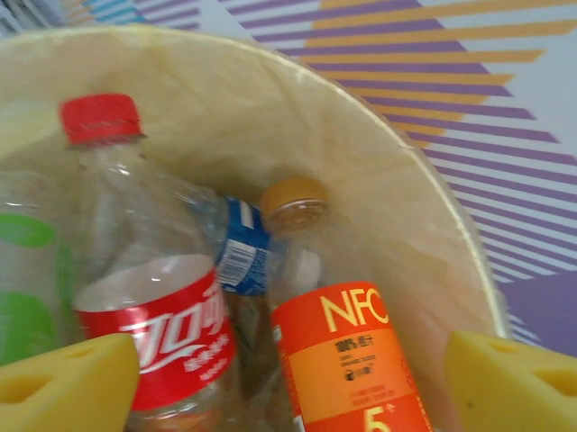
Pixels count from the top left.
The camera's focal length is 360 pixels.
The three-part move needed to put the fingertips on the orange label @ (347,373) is 1.0 in right, 2.0 in down and 1.4 in forward.
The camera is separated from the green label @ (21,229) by 5.2 in.
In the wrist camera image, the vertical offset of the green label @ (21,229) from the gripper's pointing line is 0.4 in up.
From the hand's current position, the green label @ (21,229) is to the left.
